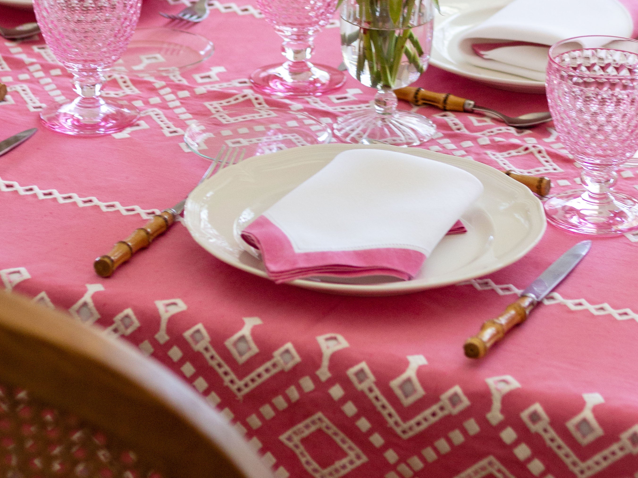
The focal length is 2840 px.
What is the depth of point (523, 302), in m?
1.949
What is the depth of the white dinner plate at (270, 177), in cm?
204.0
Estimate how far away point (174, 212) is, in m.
2.010
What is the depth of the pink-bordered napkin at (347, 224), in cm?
199.9
